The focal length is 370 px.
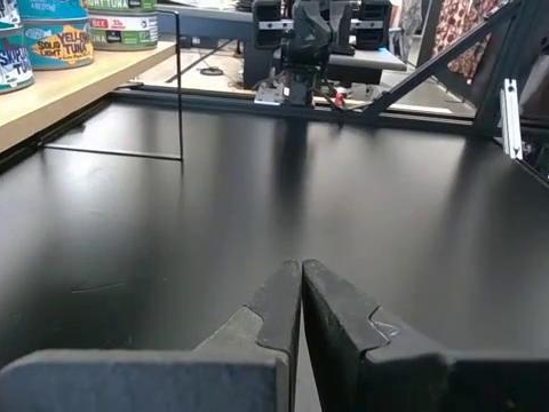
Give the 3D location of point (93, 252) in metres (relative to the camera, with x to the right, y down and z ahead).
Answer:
(-0.169, 0.043, 0.339)

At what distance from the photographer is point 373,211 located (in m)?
0.446

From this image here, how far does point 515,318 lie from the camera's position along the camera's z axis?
311 mm

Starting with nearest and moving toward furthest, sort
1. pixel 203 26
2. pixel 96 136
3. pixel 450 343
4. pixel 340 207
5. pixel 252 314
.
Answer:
pixel 252 314 → pixel 450 343 → pixel 340 207 → pixel 96 136 → pixel 203 26

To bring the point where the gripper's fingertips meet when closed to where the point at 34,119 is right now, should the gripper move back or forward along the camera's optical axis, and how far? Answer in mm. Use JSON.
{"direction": "forward", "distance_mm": 82}

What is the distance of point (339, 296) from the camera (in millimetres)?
79

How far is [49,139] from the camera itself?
21.62 inches

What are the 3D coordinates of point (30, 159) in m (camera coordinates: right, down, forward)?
(-0.329, -0.062, 0.488)

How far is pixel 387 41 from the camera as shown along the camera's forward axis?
0.540 meters

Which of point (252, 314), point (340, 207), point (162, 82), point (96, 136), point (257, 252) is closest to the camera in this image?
point (252, 314)

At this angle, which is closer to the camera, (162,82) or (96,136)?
(96,136)

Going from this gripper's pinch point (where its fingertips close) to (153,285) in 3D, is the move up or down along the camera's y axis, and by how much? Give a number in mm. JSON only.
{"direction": "down", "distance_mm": 47}

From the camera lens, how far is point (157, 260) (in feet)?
1.104

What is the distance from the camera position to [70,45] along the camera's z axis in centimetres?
28.0

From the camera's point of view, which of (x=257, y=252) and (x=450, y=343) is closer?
(x=450, y=343)

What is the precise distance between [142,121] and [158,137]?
85 millimetres

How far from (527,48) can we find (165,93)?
0.676m

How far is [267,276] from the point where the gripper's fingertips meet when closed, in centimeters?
22.2

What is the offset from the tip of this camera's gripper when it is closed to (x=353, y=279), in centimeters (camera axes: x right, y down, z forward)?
(6.4, 4.7, 22.6)

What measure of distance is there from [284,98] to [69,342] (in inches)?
23.84

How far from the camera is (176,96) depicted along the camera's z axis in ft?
2.474

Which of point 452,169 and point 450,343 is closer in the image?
point 450,343

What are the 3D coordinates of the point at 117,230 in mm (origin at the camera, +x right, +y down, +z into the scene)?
(-160, 25, 372)

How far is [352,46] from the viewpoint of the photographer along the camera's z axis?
54.2cm

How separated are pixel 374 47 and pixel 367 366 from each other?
56.3 cm

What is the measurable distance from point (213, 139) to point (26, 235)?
31.7cm

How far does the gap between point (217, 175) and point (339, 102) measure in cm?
37.4
